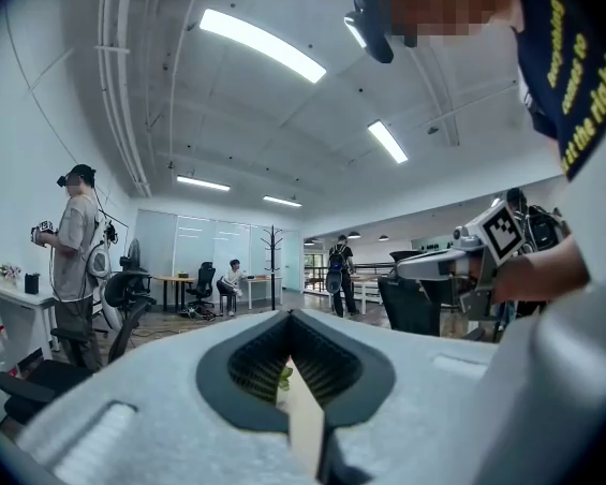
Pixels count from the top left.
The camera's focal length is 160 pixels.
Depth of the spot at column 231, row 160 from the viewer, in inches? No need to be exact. 144
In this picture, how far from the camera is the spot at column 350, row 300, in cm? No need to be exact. 349
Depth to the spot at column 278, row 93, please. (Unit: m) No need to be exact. 2.03
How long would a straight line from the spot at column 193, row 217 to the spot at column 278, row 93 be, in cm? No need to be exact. 368
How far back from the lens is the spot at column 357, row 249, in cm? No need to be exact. 580
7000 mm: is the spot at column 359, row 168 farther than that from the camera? no
